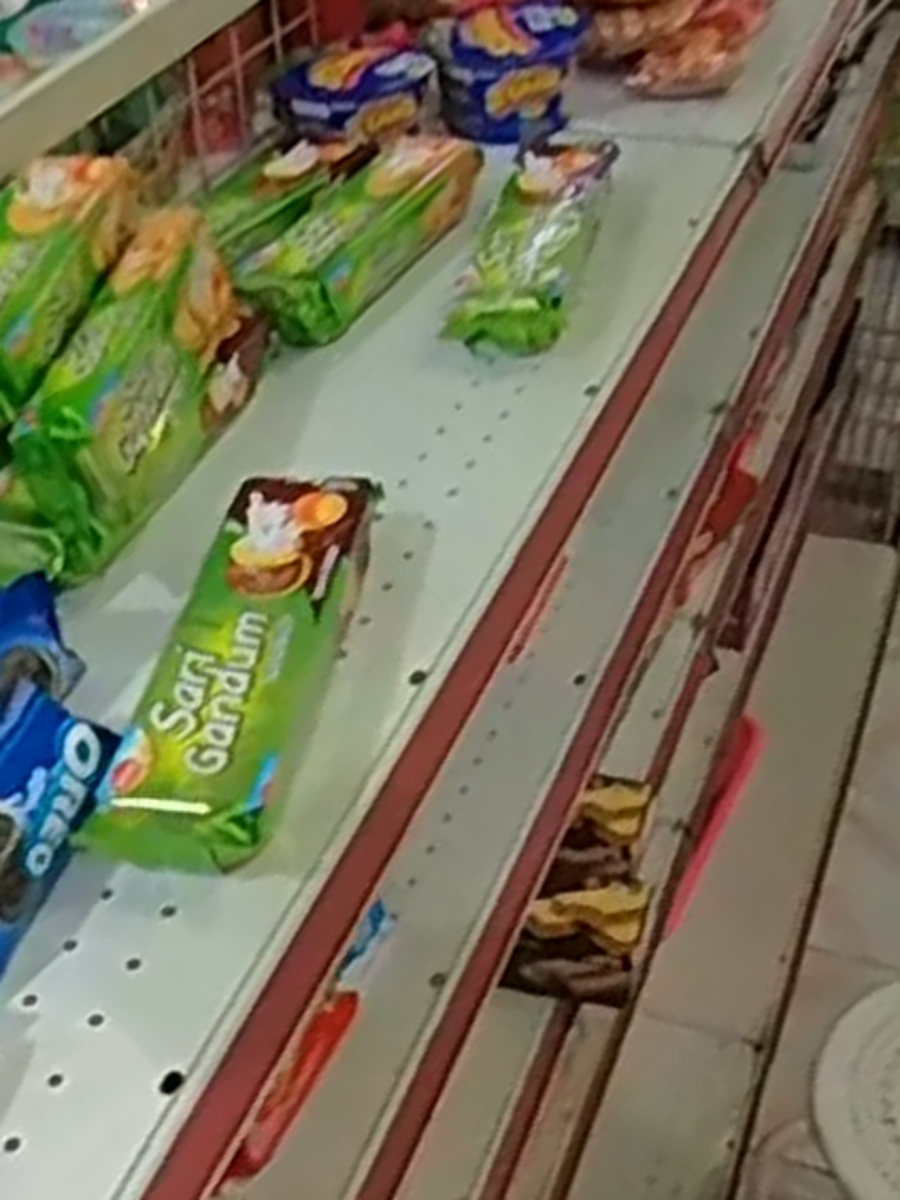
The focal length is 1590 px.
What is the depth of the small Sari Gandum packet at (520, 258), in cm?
88.1
